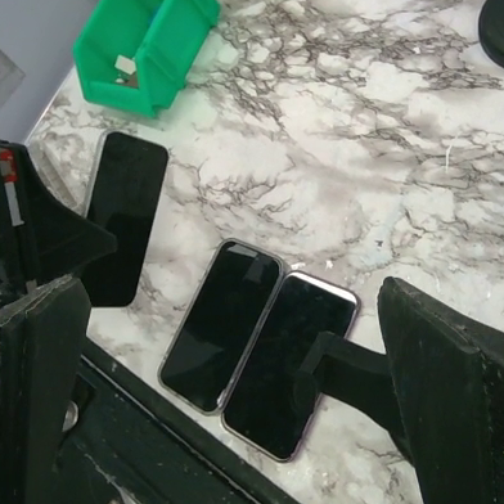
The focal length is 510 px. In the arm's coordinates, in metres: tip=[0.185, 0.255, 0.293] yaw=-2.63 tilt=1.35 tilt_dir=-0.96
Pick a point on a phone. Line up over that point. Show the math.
Phone: at (310, 306)
Where the gripper would land: (404, 400)
Error right in the image ≈ -0.064 m
Error up in the image ≈ 0.078 m
Image right, in the arm's axes = (cos(yaw), sin(yaw)) = (cos(-2.63), sin(-2.63)) = (-0.872, -0.490)
Image up, in the arm's axes = (-sin(yaw), cos(yaw)) = (0.490, -0.872)
Move = error right × image right + error up × image up = -0.064 × (-0.872, -0.490) + 0.078 × (0.490, -0.872) = (0.094, -0.037) m
New position = tip + move = (0.185, 0.255) + (0.094, -0.037) = (0.279, 0.218) m
Distance to move = √(0.094² + (-0.037)²) = 0.101 m
Lined up already (within 0.02 m)? 0.101 ≥ 0.02, so no
